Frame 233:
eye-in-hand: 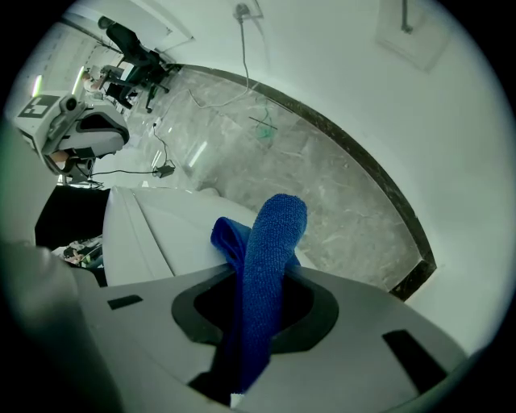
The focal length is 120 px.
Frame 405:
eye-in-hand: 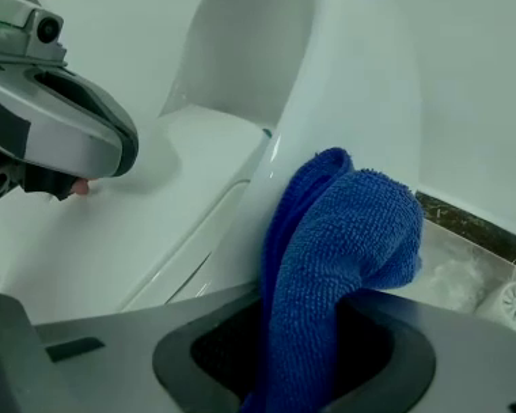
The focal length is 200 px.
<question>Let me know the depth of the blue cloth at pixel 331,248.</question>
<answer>7.8 centimetres</answer>
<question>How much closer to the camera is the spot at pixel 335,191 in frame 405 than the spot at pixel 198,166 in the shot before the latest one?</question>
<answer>53.5 centimetres</answer>
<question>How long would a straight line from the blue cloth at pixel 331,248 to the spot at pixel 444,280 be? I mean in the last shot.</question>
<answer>52.1 centimetres</answer>
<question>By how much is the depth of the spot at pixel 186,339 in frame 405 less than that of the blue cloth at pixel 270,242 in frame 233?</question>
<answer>2.5 centimetres</answer>
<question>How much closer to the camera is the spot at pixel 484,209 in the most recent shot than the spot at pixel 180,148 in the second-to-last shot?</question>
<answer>38.5 centimetres</answer>
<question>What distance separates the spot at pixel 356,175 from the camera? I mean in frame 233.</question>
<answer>35.4 centimetres</answer>
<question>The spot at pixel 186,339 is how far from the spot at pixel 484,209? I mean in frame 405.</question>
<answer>60.2 centimetres</answer>
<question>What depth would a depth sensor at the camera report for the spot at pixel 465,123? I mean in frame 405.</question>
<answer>26.0 centimetres</answer>
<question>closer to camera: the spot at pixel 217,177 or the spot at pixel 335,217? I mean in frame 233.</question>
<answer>the spot at pixel 335,217</answer>
